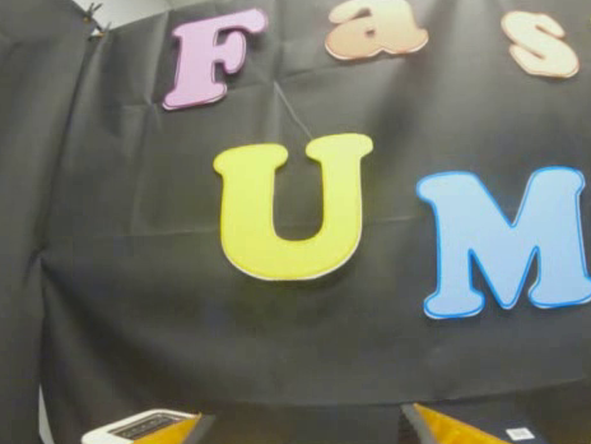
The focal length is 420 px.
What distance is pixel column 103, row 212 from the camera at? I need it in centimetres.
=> ~95.7 cm
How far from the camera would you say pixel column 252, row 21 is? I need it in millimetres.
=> ~1061 mm
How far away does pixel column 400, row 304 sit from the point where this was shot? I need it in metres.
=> ~0.754 m
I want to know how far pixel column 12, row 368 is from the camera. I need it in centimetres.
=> ~72.4 cm
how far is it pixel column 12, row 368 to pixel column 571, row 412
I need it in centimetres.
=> ~122.2 cm
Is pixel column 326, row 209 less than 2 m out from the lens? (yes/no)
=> yes
